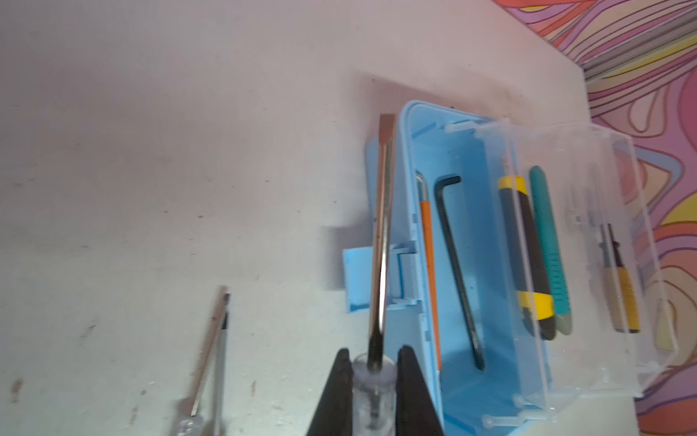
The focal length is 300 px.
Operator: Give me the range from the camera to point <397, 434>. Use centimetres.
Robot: 6.8 cm
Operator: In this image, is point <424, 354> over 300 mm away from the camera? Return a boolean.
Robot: false
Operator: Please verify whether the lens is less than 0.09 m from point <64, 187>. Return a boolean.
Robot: false
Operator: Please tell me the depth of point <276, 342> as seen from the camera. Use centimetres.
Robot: 24.0 cm
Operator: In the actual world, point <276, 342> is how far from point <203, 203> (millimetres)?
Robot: 112 mm
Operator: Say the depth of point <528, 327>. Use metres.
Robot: 0.255 m
